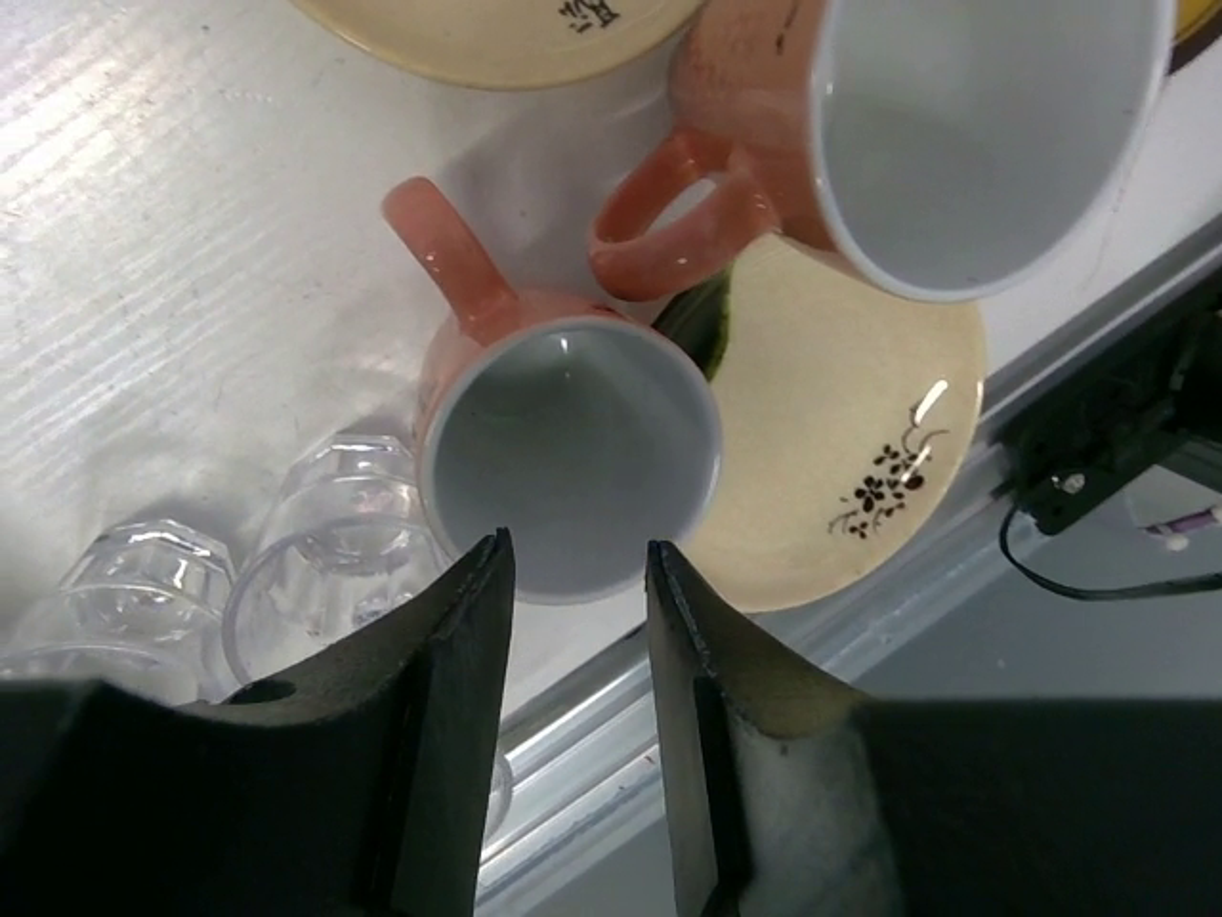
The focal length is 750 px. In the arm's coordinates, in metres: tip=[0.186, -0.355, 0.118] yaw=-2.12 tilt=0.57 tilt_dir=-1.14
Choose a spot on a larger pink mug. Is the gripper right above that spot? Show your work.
Larger pink mug: pixel (936, 142)
Spot straight below the gripper: (529, 471)
Offset right in the picture: about 0.104 m
Offset up in the picture: about 0.075 m
Picture right, in the arm's axes = (cos(yaw), sin(yaw)) = (cos(-2.12), sin(-2.12)) = (-0.522, -0.853)
Picture up, in the arm's axes = (-sin(yaw), cos(yaw)) = (0.853, -0.522)
Move = offset right * picture right + offset up * picture up = 0.104 * (-0.522, -0.853) + 0.075 * (0.853, -0.522) = (0.010, -0.128) m
New position = tip + move = (0.186, -0.355) + (0.010, -0.128) = (0.196, -0.483) m
Length of the move = sqrt(0.010^2 + (-0.128)^2) = 0.128 m
Lined up (within 0.02 m)? 0.128 >= 0.02, so no
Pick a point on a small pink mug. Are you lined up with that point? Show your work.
Small pink mug: pixel (569, 428)
Spot straight below the gripper: (529, 471)
Offset right in the picture: about 0.012 m
Offset up in the picture: about 0.006 m
Picture right, in the arm's axes = (cos(yaw), sin(yaw)) = (cos(-2.12), sin(-2.12)) = (-0.522, -0.853)
Picture up, in the arm's axes = (-sin(yaw), cos(yaw)) = (0.853, -0.522)
Move = offset right * picture right + offset up * picture up = 0.012 * (-0.522, -0.853) + 0.006 * (0.853, -0.522) = (-0.001, -0.013) m
New position = tip + move = (0.186, -0.355) + (-0.001, -0.013) = (0.185, -0.368) m
Length of the move = sqrt((-0.001)^2 + (-0.013)^2) = 0.013 m
Lined up (within 0.02 m)? 0.013 < 0.02, so yes
